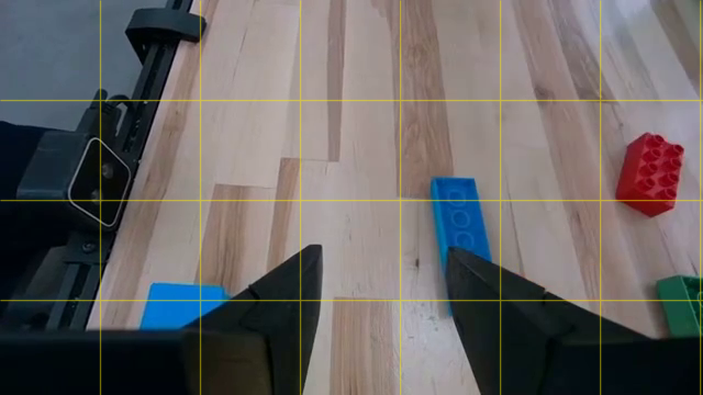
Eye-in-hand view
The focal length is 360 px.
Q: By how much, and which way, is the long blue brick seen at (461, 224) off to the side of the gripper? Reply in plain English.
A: About 6.6 centimetres to the right, I think.
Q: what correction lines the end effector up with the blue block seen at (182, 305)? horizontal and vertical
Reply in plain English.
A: Adjust 10.0 centimetres to the left and 6.2 centimetres down.
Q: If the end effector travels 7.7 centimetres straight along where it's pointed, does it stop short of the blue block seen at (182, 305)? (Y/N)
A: N.
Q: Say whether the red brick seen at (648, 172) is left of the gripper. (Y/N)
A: N.
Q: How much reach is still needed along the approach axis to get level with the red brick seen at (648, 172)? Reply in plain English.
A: 17.2 centimetres forward.
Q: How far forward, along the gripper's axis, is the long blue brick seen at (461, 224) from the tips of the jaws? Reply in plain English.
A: Estimated 13.1 centimetres.
